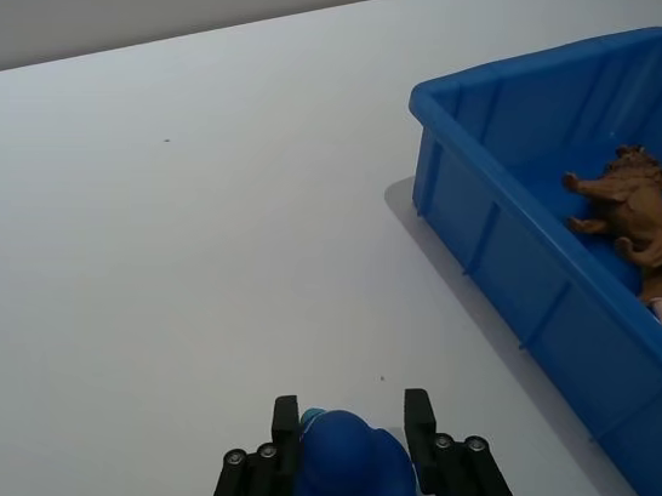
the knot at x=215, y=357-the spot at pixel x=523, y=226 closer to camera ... No knot visible
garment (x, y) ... No garment in this image
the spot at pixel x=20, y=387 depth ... 20.2 cm
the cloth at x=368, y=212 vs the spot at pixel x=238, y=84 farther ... No cloth in view
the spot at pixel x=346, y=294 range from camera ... 23.9 cm
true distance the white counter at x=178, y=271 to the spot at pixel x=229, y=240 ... 3.2 cm
